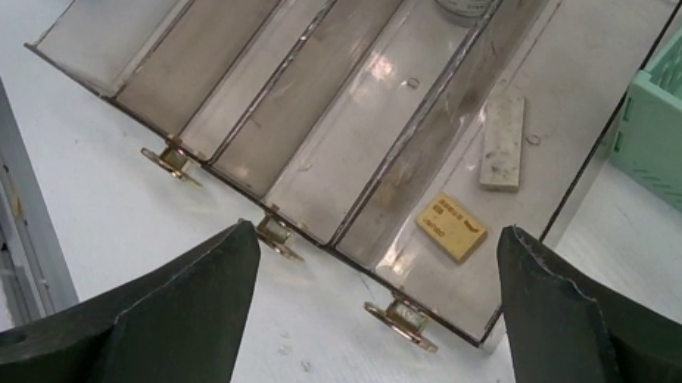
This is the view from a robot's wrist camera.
Ignore everything else; how wide is the small speckled white eraser block located at (500, 168)?
A: 77 mm
B: 20 mm
C: 10 mm
D: 40 mm

B

How much is the width of the yellow eraser located at (445, 220)?

21 mm

What distance separates the yellow eraser located at (445, 220) from the camera?
A: 300 mm
B: 462 mm

A

If you measured the yellow eraser located at (445, 220) with a tape, what would you get along its longest side?
A: 34 mm
B: 21 mm

A

